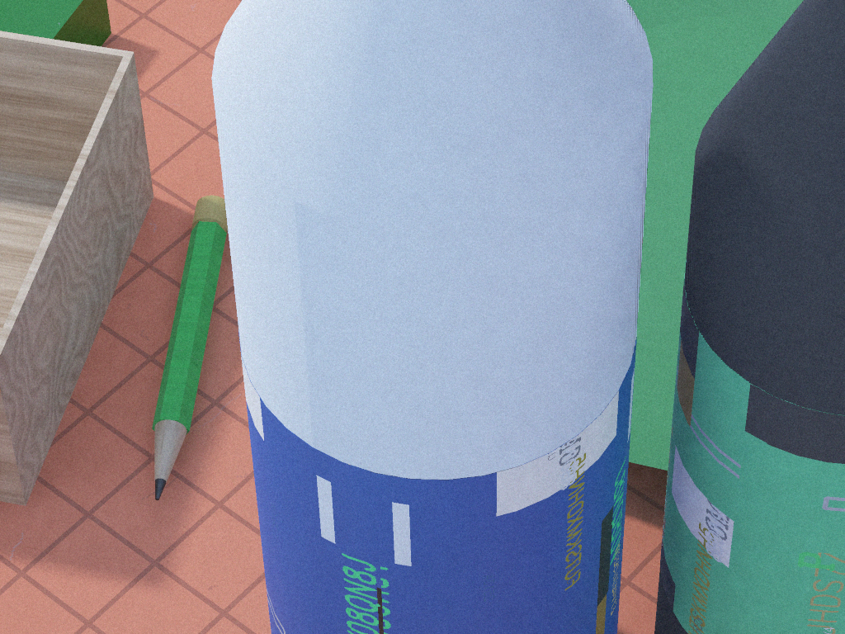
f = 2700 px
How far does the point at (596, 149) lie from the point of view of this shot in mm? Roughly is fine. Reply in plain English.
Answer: Approximately 516 mm.
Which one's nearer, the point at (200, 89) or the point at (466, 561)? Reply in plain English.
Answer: The point at (466, 561) is closest.
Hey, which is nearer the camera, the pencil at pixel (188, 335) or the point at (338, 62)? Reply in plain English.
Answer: The point at (338, 62) is nearer.
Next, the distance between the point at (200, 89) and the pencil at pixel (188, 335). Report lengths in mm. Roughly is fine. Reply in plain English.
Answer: It comes to 112 mm.
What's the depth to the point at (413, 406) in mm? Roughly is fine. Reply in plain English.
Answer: 550 mm from the camera.
